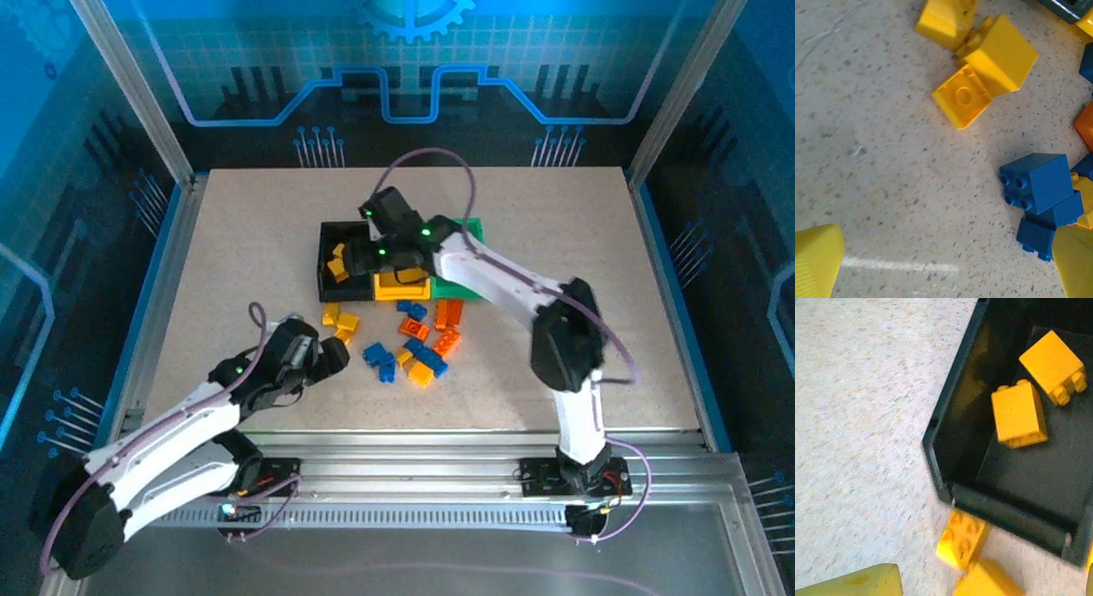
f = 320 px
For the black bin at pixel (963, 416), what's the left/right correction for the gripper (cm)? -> Close to 2.0 cm to the left.
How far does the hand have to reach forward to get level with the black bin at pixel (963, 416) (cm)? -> 15.2 cm in the pointing direction.
